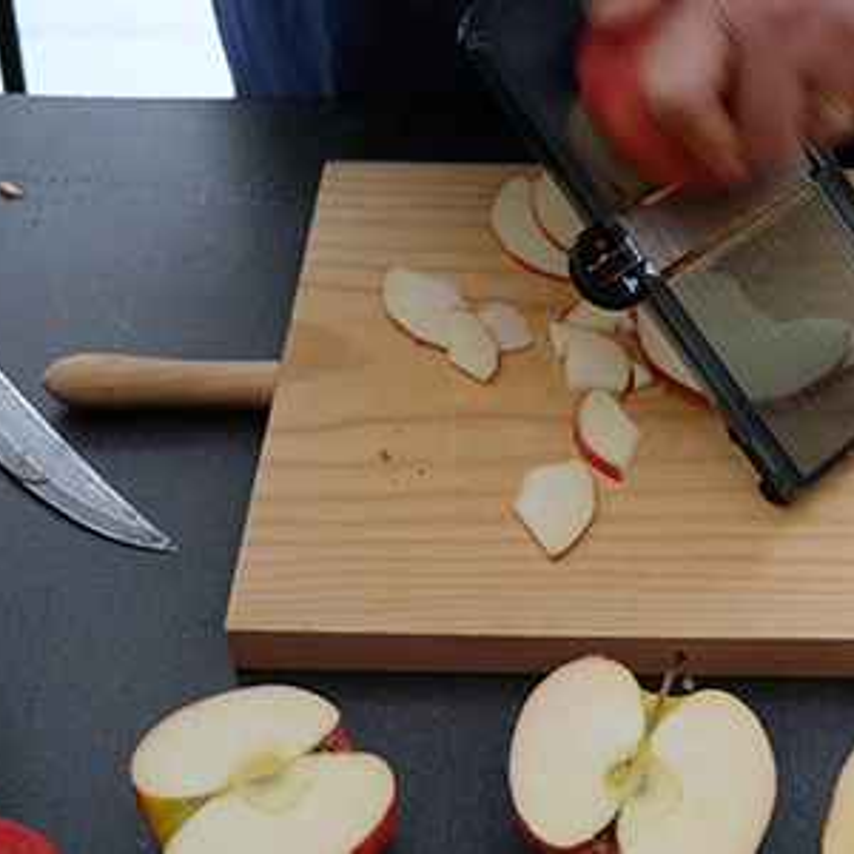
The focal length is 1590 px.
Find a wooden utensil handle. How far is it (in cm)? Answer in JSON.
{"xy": [160, 382], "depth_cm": 55.9}
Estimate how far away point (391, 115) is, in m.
0.678
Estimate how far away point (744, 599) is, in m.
0.505
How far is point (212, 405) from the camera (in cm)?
56.7
